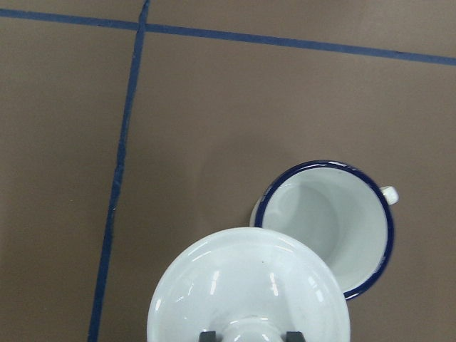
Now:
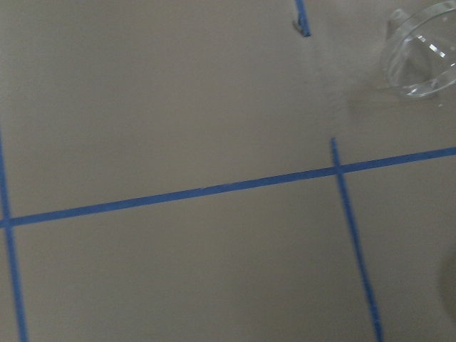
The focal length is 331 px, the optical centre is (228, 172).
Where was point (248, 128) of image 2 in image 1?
out of view
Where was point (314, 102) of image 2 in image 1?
out of view
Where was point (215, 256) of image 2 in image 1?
[5, 79]
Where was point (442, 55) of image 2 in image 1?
out of view
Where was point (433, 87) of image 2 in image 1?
out of view
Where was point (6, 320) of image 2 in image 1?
out of view
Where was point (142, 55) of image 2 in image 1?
out of view
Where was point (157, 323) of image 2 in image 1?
out of view
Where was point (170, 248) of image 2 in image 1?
out of view
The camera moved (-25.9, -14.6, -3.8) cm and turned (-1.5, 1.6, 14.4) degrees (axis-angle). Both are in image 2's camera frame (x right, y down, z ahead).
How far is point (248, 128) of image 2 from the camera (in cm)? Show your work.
Match in image 1: out of view, so can't triangulate
Estimated depth ≈ 41.2 cm
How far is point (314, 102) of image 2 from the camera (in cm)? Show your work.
Match in image 1: out of view, so can't triangulate
Estimated depth ≈ 42.0 cm
